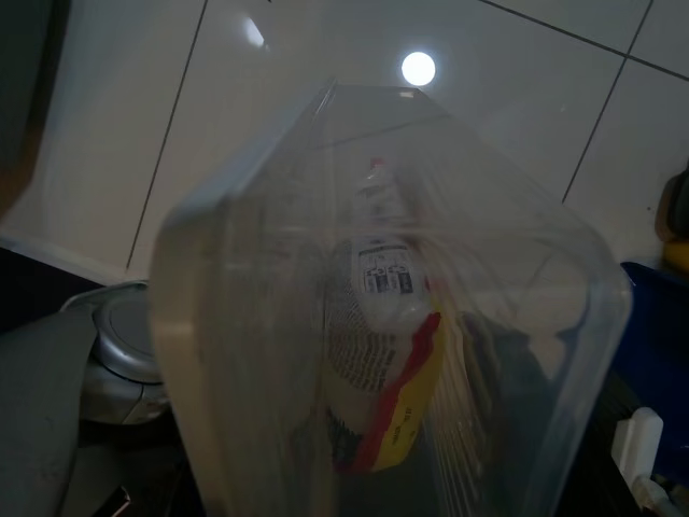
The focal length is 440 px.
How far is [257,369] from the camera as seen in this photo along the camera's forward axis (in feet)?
0.25

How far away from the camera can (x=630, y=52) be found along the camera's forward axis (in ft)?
1.93

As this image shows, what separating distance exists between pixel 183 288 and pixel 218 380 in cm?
2.8

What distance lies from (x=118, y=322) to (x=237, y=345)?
0.848ft

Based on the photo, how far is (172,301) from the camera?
8.3 cm

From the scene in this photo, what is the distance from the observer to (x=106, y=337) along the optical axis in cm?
28.7

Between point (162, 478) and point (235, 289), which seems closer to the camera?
point (162, 478)

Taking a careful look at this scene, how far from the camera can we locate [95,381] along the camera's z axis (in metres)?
0.28

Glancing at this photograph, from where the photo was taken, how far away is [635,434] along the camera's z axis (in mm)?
530

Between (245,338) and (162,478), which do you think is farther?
(245,338)

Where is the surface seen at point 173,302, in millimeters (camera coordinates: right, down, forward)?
(-33, 9, 83)

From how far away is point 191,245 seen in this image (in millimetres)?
125

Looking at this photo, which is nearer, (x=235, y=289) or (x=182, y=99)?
(x=235, y=289)

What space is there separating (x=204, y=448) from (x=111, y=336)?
0.27 meters

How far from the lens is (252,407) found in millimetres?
68

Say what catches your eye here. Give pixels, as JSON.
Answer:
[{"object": "clear plastic container", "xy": [270, 324]}, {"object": "packet", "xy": [382, 357]}]

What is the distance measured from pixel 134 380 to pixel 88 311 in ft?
0.18

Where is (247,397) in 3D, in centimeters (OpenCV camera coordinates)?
(-1.5, 2.3, 6.9)
